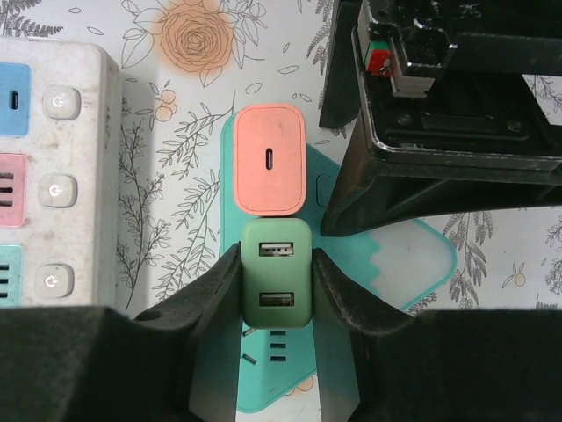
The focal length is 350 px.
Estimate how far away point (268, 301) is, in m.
0.125
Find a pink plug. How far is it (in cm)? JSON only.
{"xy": [270, 159], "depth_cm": 13.0}
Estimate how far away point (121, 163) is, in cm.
19.4
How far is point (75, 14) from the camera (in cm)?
19.3
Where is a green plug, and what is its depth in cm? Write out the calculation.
Pixel: (275, 273)
Edges: (276, 218), (276, 328)
Apparent size = 328 - 218 = 110 px
Actual size ~ 3.9 cm
Depth = focal length * actual size / apparent size = 350 * 3.9 / 110 = 12.4 cm
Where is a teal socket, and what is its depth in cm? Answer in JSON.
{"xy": [10, 274], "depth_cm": 15.7}
